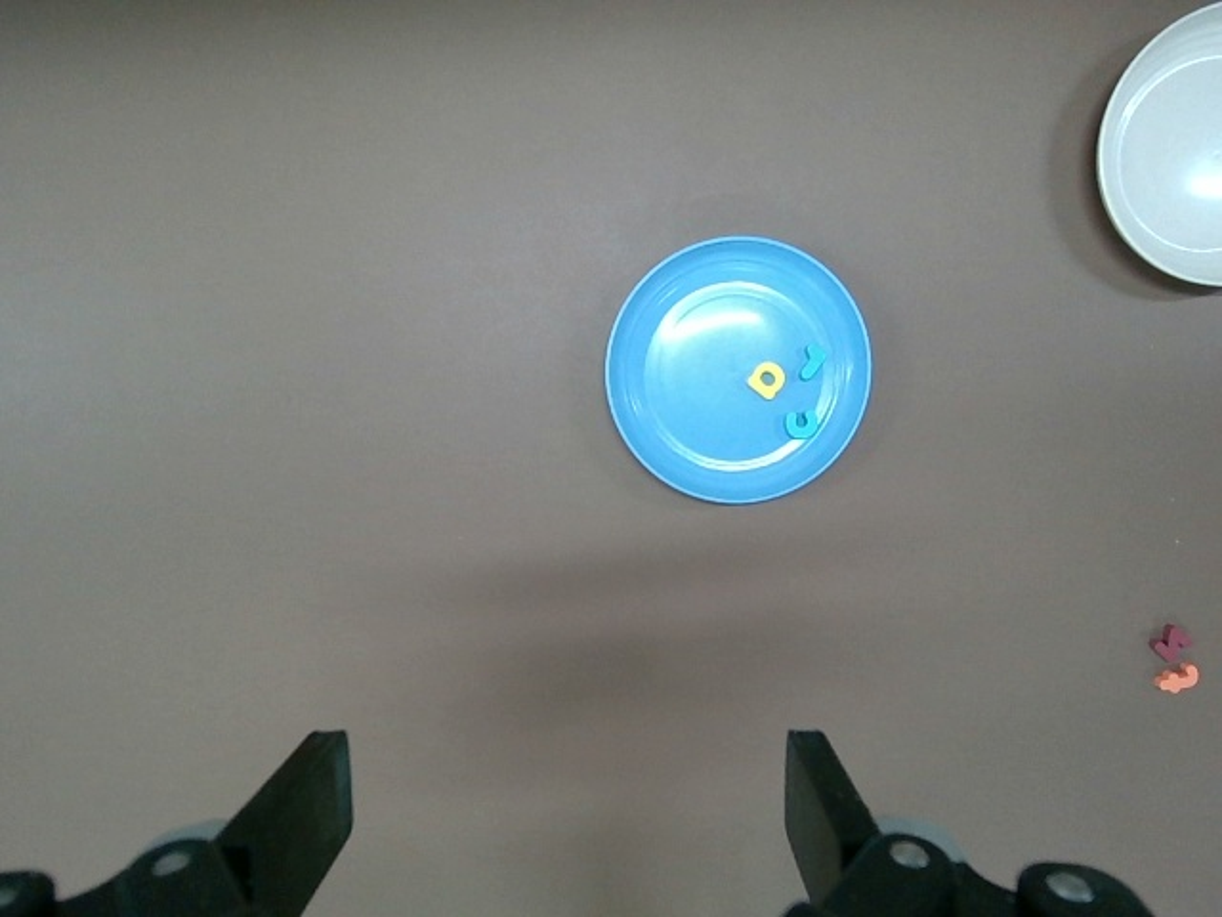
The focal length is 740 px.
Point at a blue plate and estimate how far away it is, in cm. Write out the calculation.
Pixel: (688, 383)
Opposite edges: (738, 237), (738, 503)
Size in pixels = 503 - 237 = 266 px
True size ≈ 19.8 cm
Distance = focal length * true size / size in pixels = 740 * 19.8 / 266 = 55.1 cm
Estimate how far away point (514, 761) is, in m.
0.60
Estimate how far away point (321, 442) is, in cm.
57.6
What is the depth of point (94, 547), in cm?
58.7
